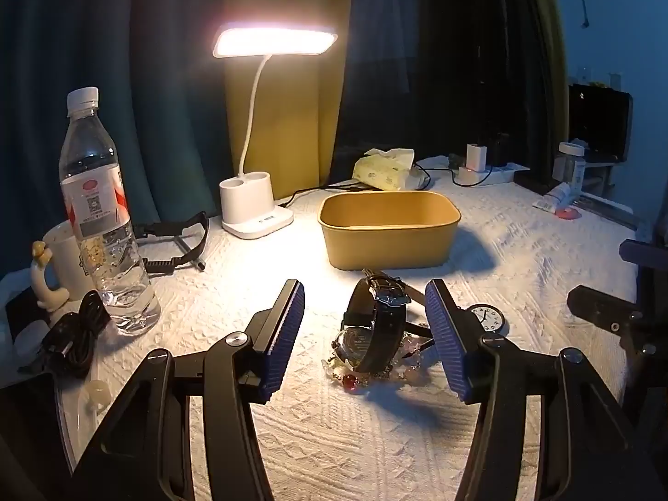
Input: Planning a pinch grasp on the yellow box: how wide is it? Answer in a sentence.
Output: Measured across, the yellow box comes to 14.5 cm.
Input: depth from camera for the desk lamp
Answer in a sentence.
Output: Looking through the camera, the desk lamp is about 41.8 cm away.
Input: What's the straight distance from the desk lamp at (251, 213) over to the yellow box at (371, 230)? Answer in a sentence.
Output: In the real scene, the desk lamp at (251, 213) and the yellow box at (371, 230) are separated by 22.5 cm, point to point.
